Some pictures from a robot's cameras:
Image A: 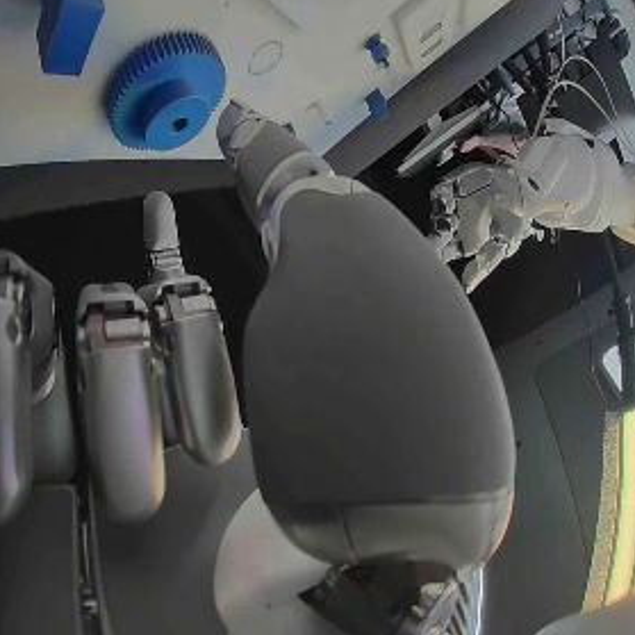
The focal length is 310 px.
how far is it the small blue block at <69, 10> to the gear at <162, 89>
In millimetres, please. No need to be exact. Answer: 64
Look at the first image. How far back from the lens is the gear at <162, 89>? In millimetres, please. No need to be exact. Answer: 101
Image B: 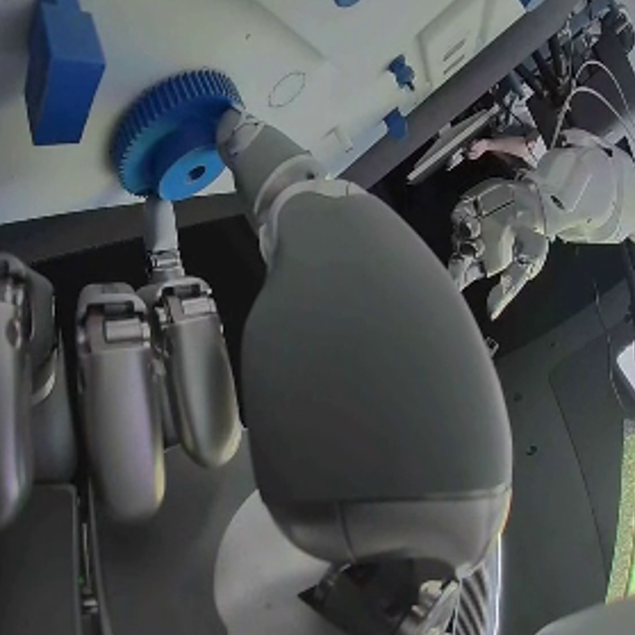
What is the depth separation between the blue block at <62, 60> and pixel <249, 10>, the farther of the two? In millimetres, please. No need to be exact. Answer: 47
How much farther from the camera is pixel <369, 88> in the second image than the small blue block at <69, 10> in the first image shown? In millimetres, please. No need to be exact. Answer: 160
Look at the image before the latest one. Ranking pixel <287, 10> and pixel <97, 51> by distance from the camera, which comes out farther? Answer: pixel <287, 10>
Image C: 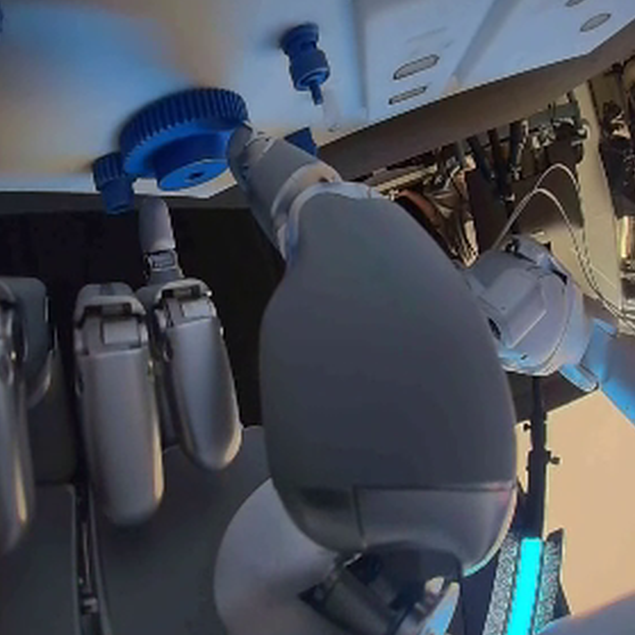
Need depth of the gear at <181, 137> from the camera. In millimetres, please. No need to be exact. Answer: 103
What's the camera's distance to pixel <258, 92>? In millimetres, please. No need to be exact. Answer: 117
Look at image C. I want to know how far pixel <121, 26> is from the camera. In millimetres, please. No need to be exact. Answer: 49
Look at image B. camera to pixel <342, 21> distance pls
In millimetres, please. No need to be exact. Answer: 99
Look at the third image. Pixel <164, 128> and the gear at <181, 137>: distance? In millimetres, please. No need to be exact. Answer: 11
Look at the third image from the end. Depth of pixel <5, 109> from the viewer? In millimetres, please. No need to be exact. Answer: 63
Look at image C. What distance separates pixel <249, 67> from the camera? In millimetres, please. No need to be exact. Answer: 95
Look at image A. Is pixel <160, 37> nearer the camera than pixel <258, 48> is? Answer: Yes.
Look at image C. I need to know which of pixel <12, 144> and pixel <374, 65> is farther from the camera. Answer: pixel <374, 65>
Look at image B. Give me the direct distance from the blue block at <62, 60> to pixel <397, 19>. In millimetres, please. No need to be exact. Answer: 158
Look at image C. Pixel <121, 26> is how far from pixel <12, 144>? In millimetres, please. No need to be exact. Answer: 61
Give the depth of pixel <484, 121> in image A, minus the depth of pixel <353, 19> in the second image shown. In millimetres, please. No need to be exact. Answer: 1312
